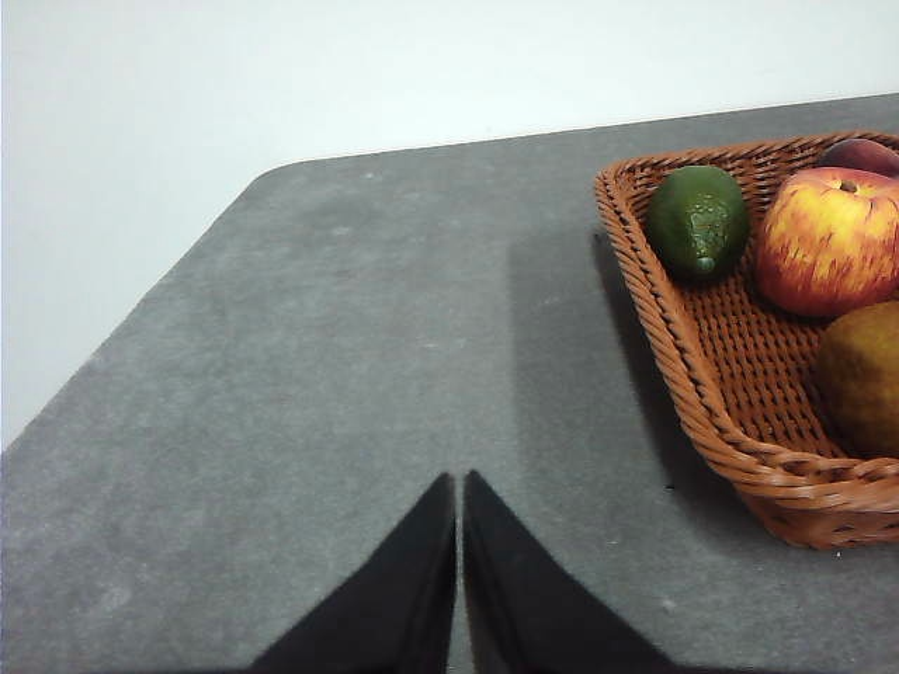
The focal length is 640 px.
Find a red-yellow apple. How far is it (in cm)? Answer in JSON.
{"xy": [829, 239], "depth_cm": 29.5}
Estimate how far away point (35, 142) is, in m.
0.72
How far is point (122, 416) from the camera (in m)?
0.36
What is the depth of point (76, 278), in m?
0.81
